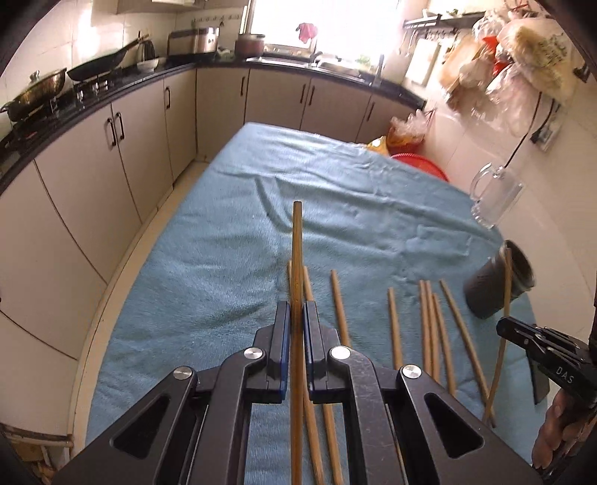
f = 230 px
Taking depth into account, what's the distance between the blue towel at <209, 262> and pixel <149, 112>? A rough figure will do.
105 centimeters

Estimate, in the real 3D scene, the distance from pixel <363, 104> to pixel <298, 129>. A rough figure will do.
45 centimeters

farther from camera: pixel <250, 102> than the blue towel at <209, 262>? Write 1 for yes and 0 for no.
1

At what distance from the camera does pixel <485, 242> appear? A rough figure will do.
38 centimeters

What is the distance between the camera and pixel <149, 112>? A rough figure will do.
78 centimeters

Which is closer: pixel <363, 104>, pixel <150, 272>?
pixel <150, 272>

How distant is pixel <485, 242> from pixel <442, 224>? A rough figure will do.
15 centimeters

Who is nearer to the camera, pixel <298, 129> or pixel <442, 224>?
pixel <442, 224>

